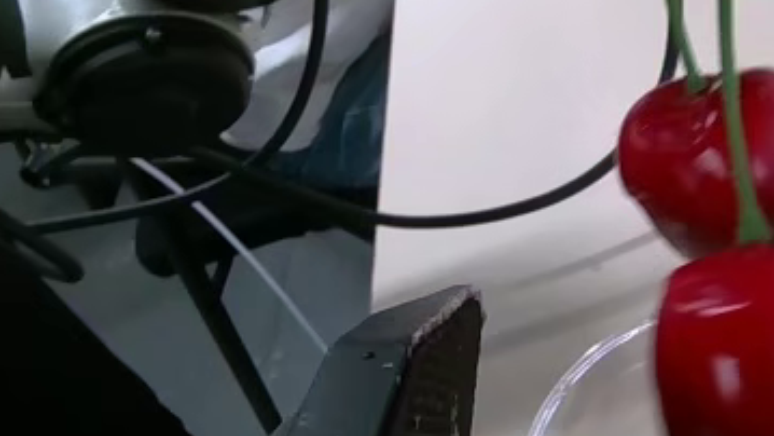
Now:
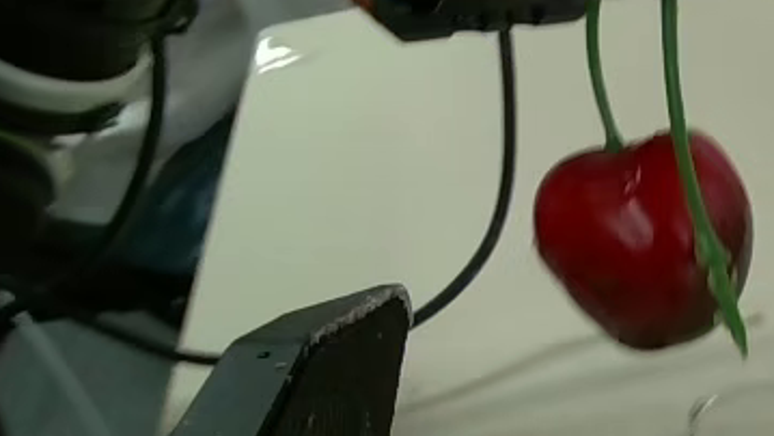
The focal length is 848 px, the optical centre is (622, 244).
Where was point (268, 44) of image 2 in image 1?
out of view
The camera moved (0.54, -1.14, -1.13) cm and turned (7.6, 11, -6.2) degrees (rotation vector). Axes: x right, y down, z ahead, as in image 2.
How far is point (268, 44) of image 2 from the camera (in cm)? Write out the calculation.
Same point in image 1: out of view, so can't triangulate
Depth by eye ≈ 59.7 cm
